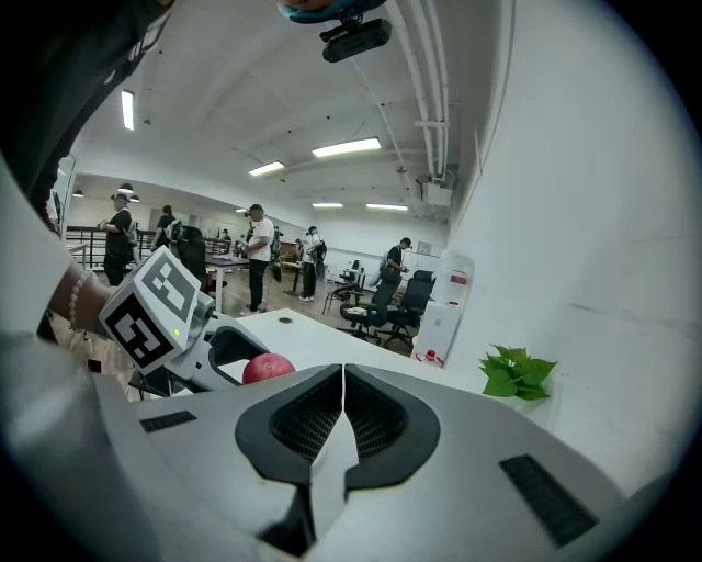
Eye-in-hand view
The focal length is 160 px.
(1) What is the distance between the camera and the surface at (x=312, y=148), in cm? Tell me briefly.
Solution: From where the picture was taken, the surface at (x=312, y=148) is about 308.3 centimeters away.
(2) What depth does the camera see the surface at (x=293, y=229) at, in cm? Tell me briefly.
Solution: The surface at (x=293, y=229) has a depth from the camera of 508.1 centimeters.
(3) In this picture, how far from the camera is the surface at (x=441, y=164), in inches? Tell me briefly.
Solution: The surface at (x=441, y=164) lies at roughly 75.9 inches from the camera.
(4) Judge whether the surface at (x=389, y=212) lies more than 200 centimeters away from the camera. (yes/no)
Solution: yes
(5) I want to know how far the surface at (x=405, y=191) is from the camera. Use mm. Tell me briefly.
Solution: The depth of the surface at (x=405, y=191) is 4025 millimeters.
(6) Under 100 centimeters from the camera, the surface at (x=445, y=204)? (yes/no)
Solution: no
